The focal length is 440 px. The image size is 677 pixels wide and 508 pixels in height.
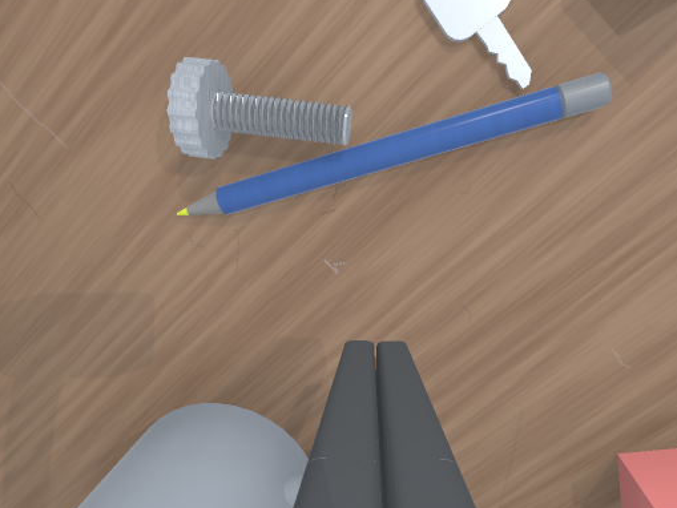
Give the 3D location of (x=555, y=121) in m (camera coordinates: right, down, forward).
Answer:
(0.068, -0.041, 0.137)

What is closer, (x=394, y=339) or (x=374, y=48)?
(x=374, y=48)

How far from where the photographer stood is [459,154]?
143mm

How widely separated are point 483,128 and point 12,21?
16.0cm

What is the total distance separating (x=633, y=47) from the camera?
0.128 meters

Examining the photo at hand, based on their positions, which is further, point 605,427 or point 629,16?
point 605,427

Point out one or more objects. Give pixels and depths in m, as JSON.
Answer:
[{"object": "pen", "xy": [410, 145], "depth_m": 0.135}, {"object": "bolt", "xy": [238, 113], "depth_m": 0.132}, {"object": "key", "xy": [475, 4], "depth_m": 0.129}]

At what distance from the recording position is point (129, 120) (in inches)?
6.18

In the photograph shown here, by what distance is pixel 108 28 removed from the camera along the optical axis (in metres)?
0.150

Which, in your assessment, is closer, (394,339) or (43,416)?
(394,339)

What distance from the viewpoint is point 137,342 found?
0.179m

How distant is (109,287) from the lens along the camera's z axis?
17.5cm

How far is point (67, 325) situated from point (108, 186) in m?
0.061

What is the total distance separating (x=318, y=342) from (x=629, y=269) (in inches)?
4.36

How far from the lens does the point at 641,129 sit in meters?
0.133

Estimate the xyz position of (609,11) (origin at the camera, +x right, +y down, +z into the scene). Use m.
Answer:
(0.080, -0.071, 0.127)

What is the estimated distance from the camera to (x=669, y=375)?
0.150 m
